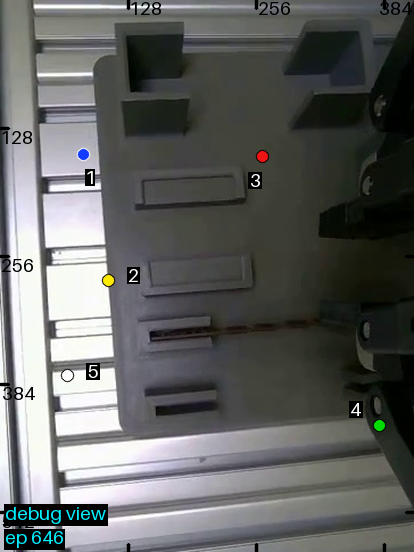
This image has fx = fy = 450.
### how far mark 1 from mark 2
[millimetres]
73 millimetres.

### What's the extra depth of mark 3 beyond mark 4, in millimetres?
150 millimetres.

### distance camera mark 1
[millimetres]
250 millimetres.

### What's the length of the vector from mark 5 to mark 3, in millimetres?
159 millimetres.

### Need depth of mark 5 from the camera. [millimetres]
235 millimetres.

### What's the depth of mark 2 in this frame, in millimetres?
235 millimetres.

